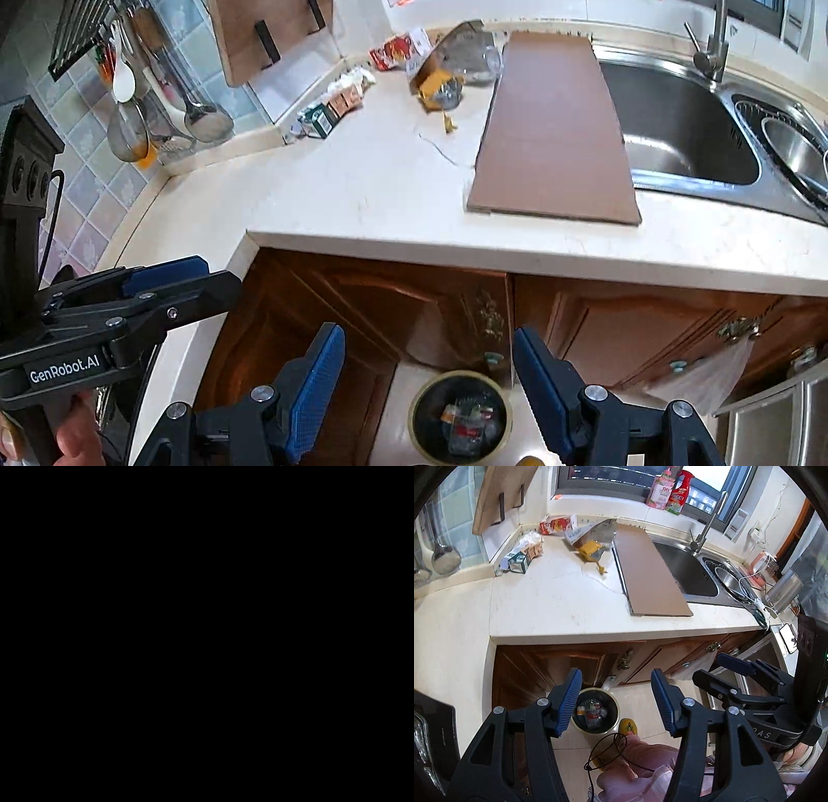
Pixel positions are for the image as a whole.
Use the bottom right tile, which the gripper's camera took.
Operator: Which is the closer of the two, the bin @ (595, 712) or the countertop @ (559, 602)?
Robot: the countertop
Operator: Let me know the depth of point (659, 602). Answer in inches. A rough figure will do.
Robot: 15in
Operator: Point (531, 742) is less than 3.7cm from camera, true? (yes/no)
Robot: no
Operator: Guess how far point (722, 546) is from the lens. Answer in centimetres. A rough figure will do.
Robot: 81cm
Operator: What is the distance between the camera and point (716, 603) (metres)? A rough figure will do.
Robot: 0.46m
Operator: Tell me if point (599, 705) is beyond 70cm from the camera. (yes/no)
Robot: yes
